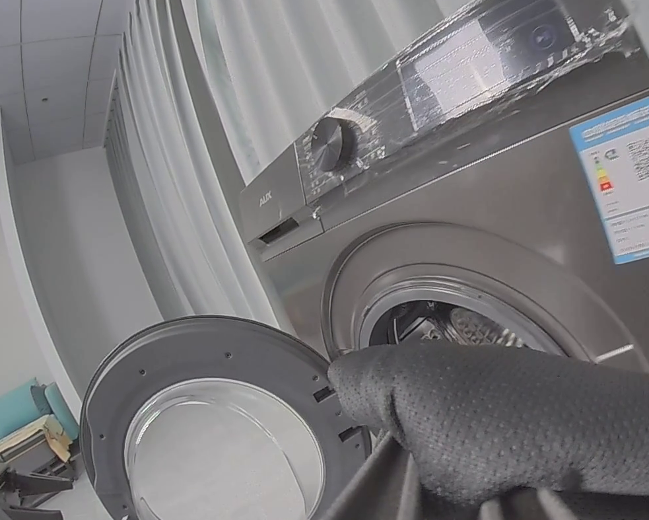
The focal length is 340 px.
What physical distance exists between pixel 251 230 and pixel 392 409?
1.708 ft

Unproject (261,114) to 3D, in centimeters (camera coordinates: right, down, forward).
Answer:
(-28.1, -58.0, 137.5)

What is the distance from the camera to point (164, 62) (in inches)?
64.61

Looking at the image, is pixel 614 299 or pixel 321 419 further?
pixel 321 419

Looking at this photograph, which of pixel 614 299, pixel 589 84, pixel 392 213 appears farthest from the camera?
pixel 392 213

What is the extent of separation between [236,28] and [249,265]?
3.400 feet

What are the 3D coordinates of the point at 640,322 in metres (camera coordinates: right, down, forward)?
(0.236, 0.055, 0.188)

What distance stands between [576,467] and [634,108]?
0.226 metres

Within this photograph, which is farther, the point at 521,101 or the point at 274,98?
the point at 274,98

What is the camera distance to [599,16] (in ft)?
0.446

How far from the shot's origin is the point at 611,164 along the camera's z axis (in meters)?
0.171

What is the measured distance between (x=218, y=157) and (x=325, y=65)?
0.704 metres

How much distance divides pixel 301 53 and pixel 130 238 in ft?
12.406

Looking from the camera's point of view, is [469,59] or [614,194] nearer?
[614,194]

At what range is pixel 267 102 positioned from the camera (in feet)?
4.351

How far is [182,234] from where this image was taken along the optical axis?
2.094 metres

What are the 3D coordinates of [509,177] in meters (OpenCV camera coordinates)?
(0.141, -0.065, 0.234)

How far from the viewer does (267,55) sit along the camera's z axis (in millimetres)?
1239

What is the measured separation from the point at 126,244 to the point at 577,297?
465.0 centimetres

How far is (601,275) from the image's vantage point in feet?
0.666

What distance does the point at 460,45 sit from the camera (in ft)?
0.739

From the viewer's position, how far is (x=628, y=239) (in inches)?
7.00

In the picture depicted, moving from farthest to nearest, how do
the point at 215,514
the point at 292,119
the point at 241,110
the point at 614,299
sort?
the point at 241,110 → the point at 292,119 → the point at 215,514 → the point at 614,299
